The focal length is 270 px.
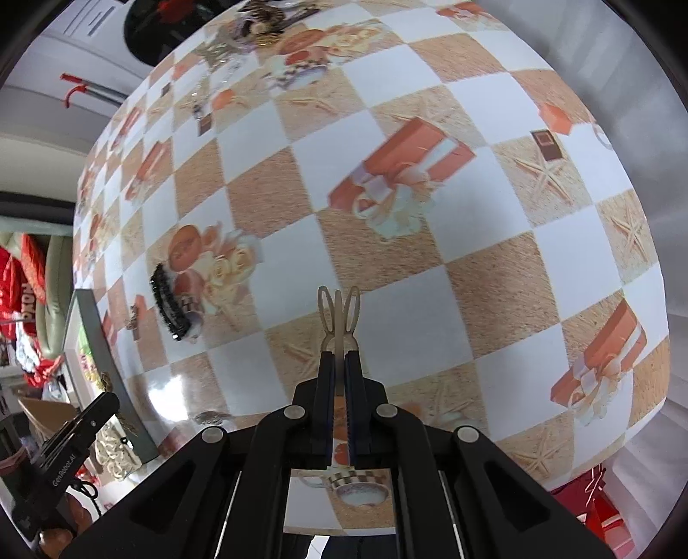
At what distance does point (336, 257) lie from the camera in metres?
0.175

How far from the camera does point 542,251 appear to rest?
13.3 centimetres

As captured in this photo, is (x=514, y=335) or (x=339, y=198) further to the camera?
(x=339, y=198)

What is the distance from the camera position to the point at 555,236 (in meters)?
0.129

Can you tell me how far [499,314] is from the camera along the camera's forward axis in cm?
14.3

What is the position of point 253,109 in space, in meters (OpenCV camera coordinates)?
(-0.079, -0.173, 0.197)

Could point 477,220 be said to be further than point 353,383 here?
Yes

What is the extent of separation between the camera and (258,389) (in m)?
0.196

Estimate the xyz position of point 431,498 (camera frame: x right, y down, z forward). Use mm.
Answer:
(19, 41, 39)

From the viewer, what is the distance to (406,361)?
0.162 meters

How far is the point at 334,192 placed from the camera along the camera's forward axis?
0.574ft

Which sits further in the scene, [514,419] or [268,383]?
[268,383]

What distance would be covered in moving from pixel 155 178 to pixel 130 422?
321mm

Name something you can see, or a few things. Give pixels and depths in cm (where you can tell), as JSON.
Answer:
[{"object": "black clip", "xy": [170, 303], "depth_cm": 21.5}, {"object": "thin beige clip", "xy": [339, 308]}]

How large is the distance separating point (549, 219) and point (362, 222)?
13.2cm

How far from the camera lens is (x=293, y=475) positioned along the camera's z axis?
0.613 ft

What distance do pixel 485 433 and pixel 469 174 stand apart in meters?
0.175

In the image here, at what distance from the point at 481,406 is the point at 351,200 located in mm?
164
